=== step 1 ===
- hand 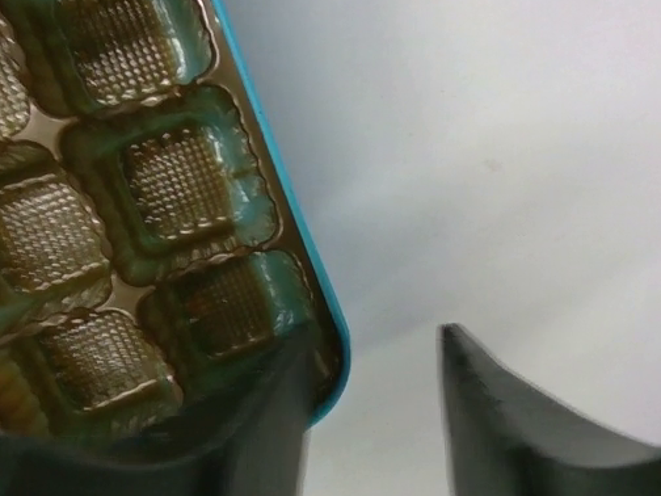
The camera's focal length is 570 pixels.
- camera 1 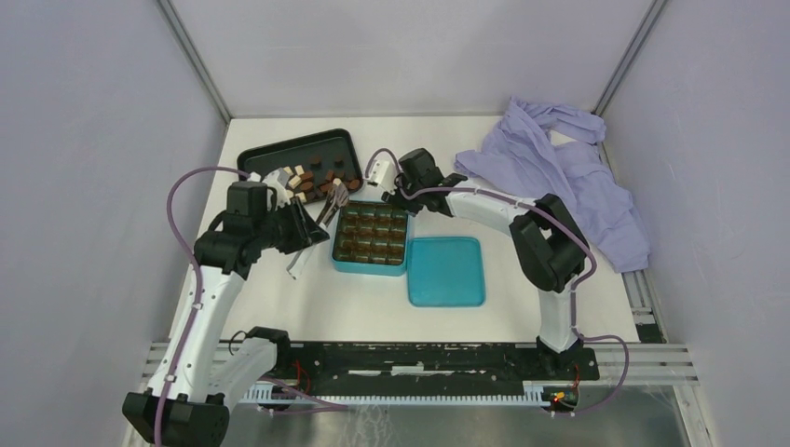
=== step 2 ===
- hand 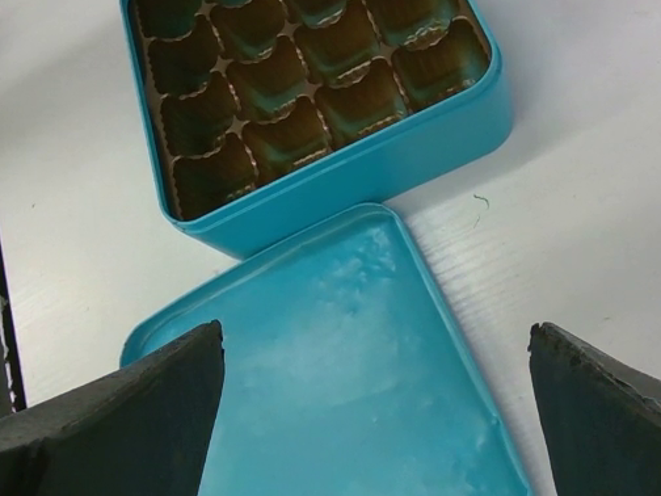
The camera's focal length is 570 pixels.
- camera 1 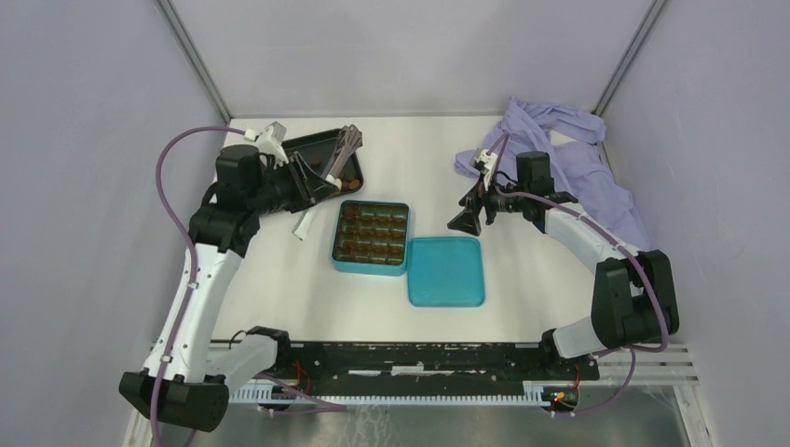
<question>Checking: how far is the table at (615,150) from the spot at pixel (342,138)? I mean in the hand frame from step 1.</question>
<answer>roughly 4.6 inches</answer>
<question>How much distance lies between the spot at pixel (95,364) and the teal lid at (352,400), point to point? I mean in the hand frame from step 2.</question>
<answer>roughly 6.7 inches</answer>
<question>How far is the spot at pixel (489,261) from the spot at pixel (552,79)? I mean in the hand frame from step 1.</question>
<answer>roughly 2.9 inches</answer>
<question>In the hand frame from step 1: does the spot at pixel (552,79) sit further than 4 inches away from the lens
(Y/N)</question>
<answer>Y</answer>
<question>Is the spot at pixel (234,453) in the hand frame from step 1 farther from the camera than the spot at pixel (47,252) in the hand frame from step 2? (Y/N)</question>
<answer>N</answer>
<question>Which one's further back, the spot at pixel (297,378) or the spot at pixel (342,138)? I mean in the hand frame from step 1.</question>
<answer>the spot at pixel (342,138)</answer>
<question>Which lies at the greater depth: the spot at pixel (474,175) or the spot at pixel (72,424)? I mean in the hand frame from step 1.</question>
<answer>the spot at pixel (474,175)</answer>
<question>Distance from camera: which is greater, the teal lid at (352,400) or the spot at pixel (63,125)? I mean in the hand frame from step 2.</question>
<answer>the spot at pixel (63,125)</answer>
